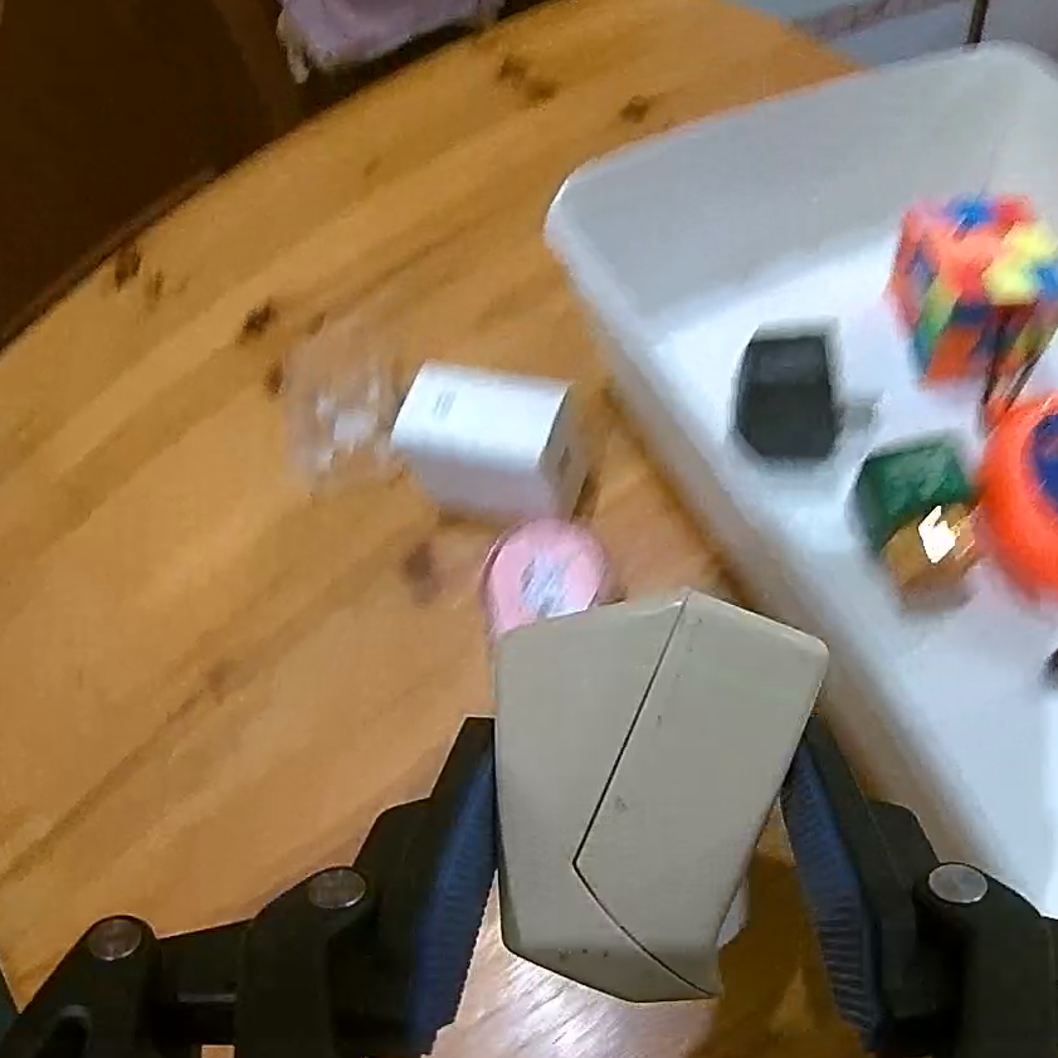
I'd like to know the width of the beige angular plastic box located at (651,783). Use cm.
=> approximately 3.8 cm
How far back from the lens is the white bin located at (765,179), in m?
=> approximately 0.284 m
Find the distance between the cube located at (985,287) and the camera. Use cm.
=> approximately 25.2 cm
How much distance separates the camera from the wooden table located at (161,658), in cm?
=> approximately 28.0 cm
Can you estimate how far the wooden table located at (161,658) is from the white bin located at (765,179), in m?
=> approximately 0.319 m
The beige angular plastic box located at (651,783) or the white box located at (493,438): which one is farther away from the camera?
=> the white box
